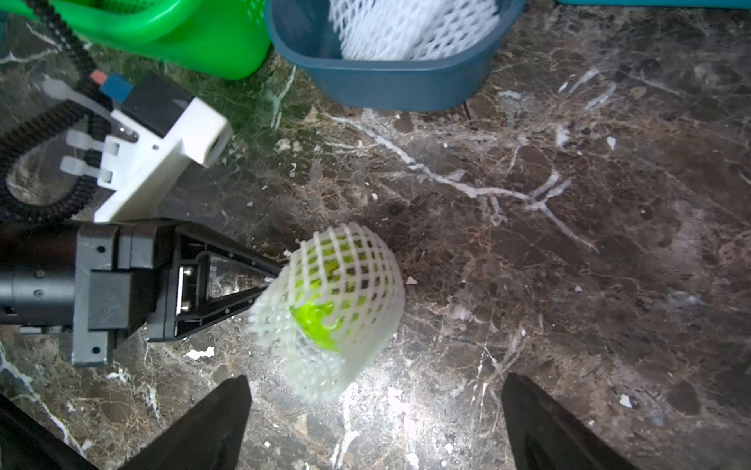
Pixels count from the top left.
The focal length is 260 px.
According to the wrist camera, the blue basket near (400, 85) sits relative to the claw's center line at 96mm up.
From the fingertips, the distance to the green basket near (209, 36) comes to 251mm.
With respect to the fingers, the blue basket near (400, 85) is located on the right.
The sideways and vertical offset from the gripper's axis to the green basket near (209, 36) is 124mm left and 128mm up.
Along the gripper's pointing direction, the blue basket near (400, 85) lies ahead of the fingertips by 131mm.
